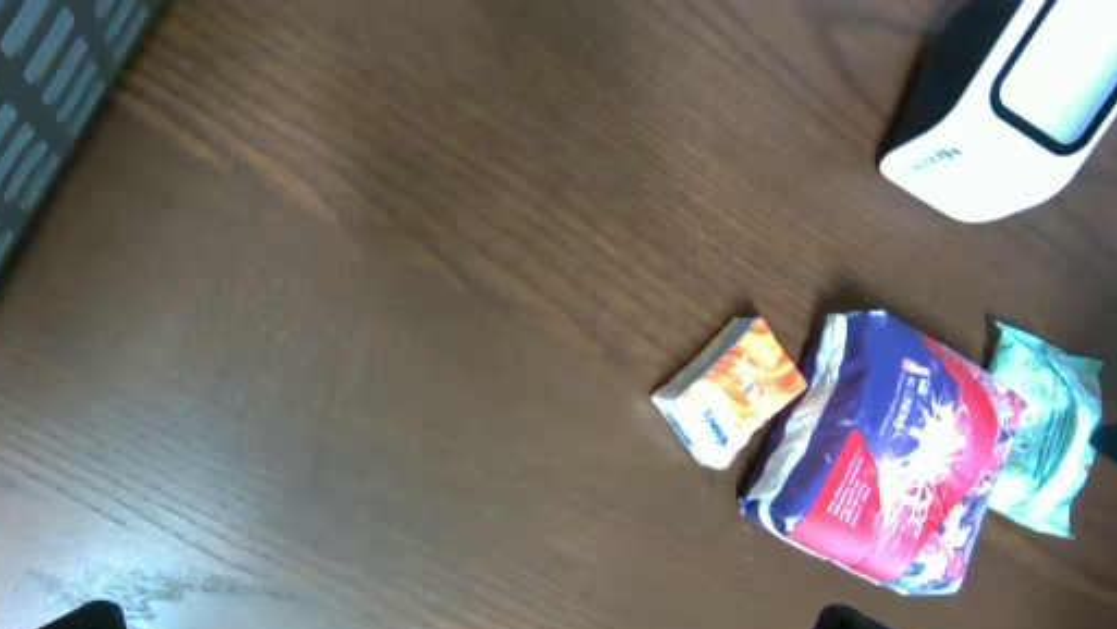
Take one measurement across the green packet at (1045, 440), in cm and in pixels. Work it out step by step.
Real size ≈ 12.1 cm
Endpoints: (1045, 342), (1045, 532)
Size in the image = 532 - 342 = 190 px
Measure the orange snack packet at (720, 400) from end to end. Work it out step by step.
Real size ≈ 7.3 cm
Endpoints: (682, 437), (779, 347)
Size in the image = √((779 - 682)² + (437 - 347)²) = 132 px
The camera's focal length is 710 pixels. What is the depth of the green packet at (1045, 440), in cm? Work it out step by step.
Depth = focal length · real size / size in the image = 710 · 12.1 / 190 = 45.2 cm
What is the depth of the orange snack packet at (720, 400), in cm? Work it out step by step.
Depth = focal length · real size / size in the image = 710 · 7.3 / 132 = 39.3 cm
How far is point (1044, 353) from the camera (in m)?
0.449
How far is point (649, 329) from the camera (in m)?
0.407
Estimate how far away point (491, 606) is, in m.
0.391
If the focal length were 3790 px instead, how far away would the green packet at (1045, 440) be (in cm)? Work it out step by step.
Depth = focal length · real size / size in the image = 3790 · 12.1 / 190 = 241.4 cm
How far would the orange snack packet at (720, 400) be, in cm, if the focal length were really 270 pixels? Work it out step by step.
Depth = focal length · real size / size in the image = 270 · 7.3 / 132 = 14.9 cm
